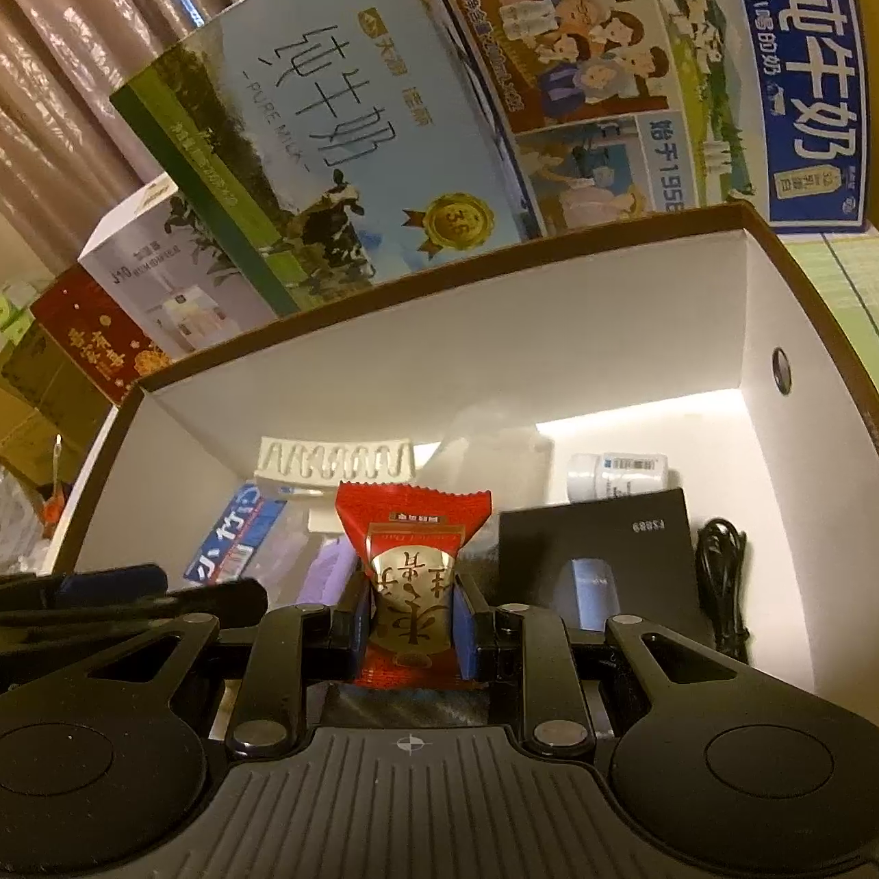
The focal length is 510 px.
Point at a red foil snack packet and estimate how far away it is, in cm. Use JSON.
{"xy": [409, 534], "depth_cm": 14.1}
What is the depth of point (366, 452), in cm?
27.2
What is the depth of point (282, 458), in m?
0.265
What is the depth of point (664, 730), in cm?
5.3
